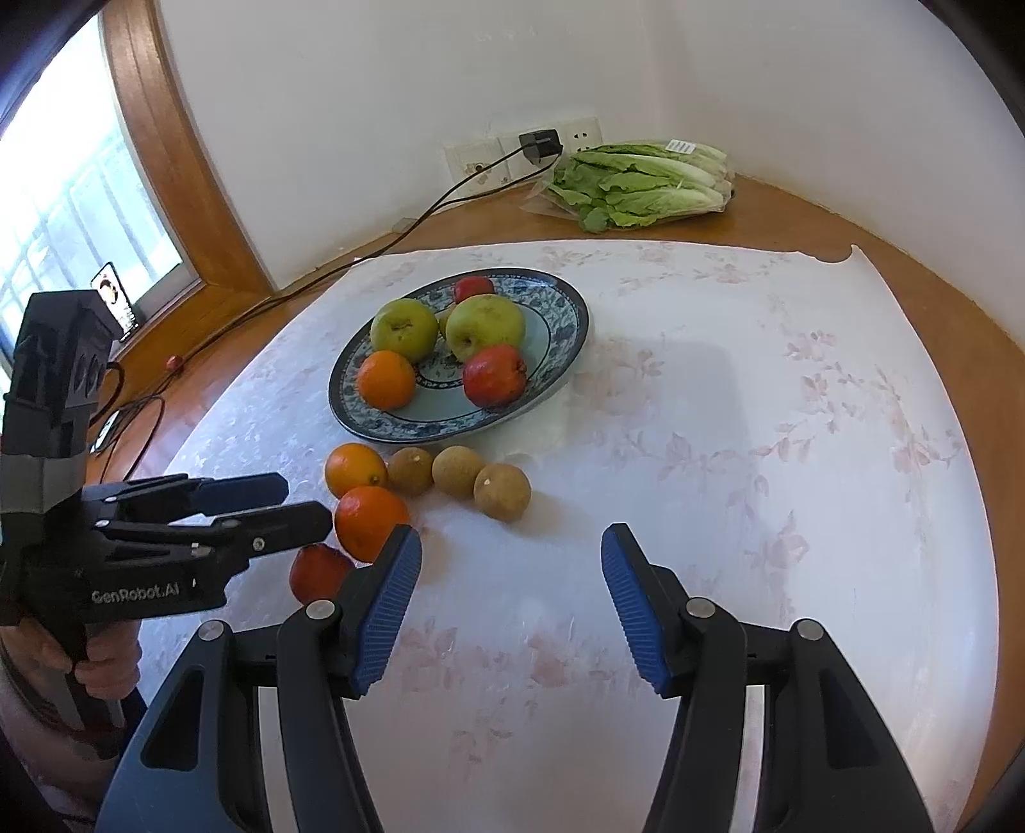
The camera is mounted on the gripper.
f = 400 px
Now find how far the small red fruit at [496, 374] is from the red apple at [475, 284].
Best guess: 10.3cm.
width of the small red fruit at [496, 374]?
Around 3.3cm, I'd say.
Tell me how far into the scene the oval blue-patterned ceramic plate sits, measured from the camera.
Roughly 22.2cm.
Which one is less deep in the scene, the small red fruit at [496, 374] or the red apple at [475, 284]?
The closer one is the small red fruit.
